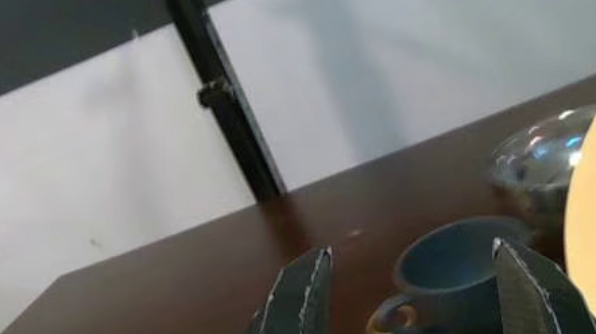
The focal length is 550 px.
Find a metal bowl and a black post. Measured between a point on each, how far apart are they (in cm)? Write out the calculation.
Metal bowl: pixel (531, 164), depth ≈ 47.9 cm
Black post: pixel (220, 96), depth ≈ 83.6 cm
Offset in the image plane ≈ 38.6 cm
Depth offset = 83.6 − 47.9 = 35.7 cm
Total distance = √(offset in the image plane² + depth offset²) = √(38.6² + 35.7²) = 52.6 cm
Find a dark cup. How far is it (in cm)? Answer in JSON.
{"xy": [445, 291], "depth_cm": 33.9}
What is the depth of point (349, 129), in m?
0.894
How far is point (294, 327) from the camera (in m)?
0.080
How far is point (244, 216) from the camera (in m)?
0.861
